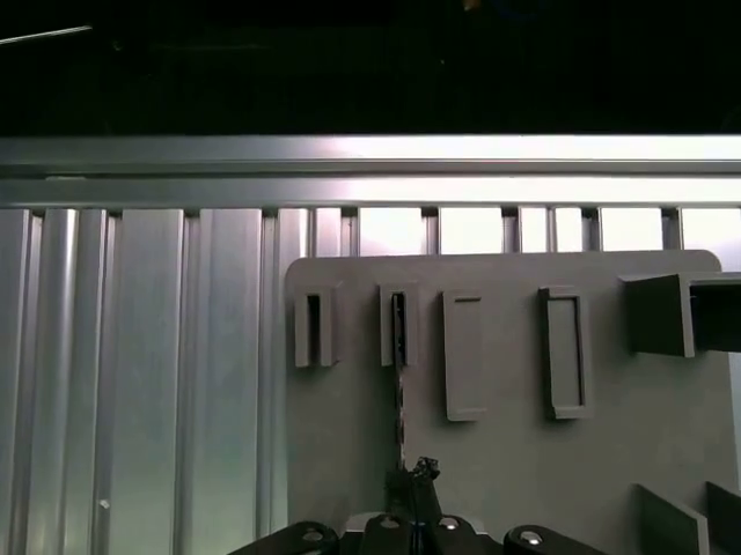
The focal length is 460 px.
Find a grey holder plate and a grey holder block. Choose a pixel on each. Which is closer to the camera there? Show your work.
Grey holder plate: at (544, 419), depth ≈ 21.3 cm
Grey holder block: at (683, 315), depth ≈ 17.7 cm
Comparison: 17.7 < 21.3
Answer: grey holder block
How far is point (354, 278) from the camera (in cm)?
21.9
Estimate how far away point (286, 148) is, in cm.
22.6
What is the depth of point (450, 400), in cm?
20.3
